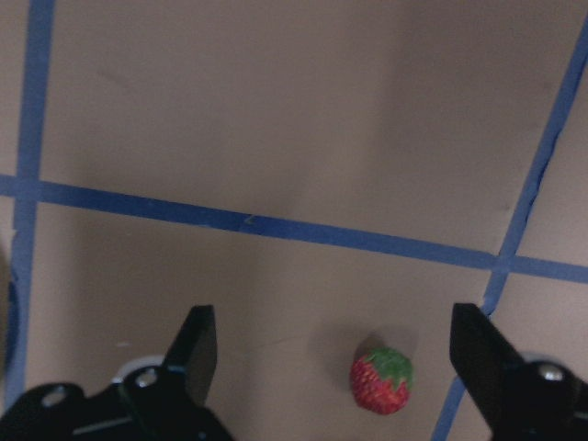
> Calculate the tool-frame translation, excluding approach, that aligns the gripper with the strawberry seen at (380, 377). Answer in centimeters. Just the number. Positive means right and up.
[+2.6, -4.8]
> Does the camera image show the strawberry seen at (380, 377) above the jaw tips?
no
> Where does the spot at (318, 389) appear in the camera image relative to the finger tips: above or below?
below
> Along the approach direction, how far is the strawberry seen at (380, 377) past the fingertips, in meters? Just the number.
0.041
